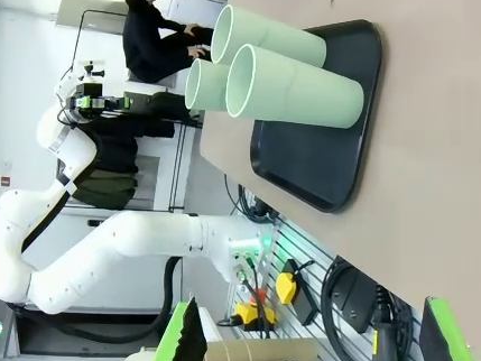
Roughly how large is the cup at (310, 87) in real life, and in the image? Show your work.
Actual span ≈ 17.2 cm
Edge pixels: (227, 79), (362, 93)
Span in the image = sqrt((362 - 227)^2 + (93 - 79)^2) = 136 px
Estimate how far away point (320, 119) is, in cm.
49.9
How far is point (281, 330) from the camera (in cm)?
94.9
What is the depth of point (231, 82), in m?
0.492
